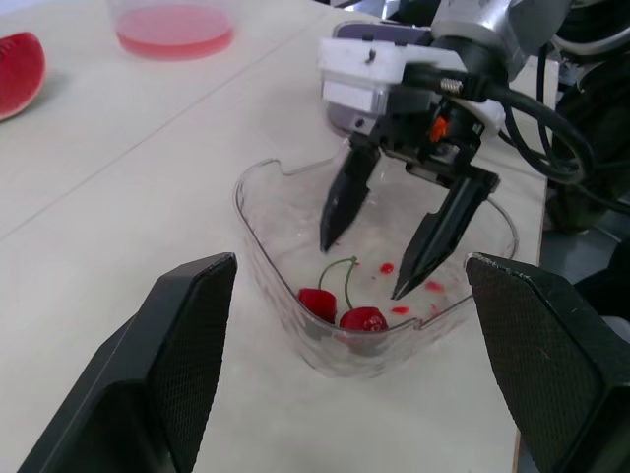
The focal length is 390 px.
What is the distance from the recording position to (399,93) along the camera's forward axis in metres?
0.18

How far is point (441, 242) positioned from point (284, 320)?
0.364 feet

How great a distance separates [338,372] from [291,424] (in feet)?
0.13

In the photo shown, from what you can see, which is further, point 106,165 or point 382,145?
point 106,165

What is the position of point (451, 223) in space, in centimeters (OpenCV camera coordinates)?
(7.0, -0.8, 20.5)

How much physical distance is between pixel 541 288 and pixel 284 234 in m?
0.24

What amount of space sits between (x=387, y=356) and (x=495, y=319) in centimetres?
16.8

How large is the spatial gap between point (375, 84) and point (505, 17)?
0.09m

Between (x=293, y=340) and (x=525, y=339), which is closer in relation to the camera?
(x=525, y=339)

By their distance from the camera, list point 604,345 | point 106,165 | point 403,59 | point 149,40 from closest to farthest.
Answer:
point 604,345 → point 403,59 → point 106,165 → point 149,40

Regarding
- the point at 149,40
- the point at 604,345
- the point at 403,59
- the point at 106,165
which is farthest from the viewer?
the point at 149,40

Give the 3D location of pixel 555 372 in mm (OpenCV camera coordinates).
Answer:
(40, 23, 65)

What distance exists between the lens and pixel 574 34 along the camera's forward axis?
26.9 cm

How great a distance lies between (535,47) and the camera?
0.697 feet

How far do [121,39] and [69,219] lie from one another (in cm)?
32.8

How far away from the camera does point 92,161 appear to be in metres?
0.36

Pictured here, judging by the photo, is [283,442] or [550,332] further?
[283,442]

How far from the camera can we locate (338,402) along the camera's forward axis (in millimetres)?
226

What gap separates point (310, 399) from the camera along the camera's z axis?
0.23 meters

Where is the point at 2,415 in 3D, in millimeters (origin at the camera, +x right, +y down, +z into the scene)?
(-171, 96, 207)

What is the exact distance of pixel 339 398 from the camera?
0.746ft

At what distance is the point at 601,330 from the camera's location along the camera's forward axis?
63 millimetres

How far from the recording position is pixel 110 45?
0.54 m
